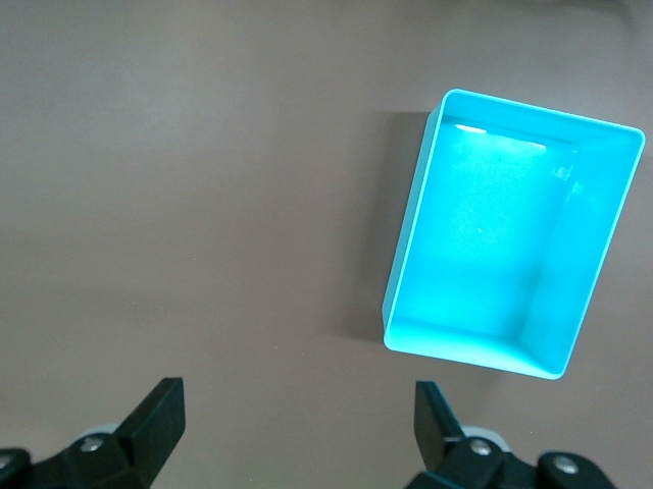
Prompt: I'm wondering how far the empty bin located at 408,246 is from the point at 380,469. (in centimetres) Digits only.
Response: 40.1

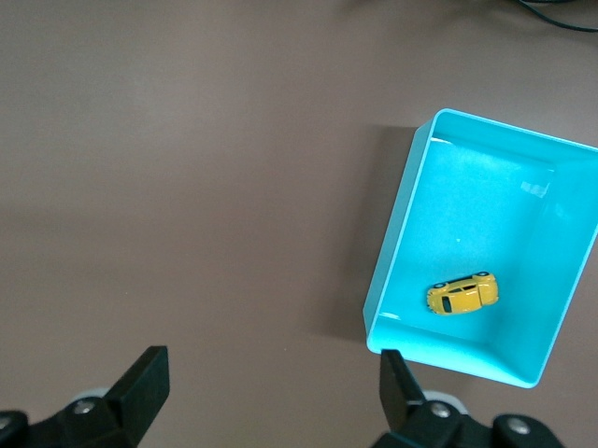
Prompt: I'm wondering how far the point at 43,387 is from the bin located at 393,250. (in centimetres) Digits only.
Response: 60.6

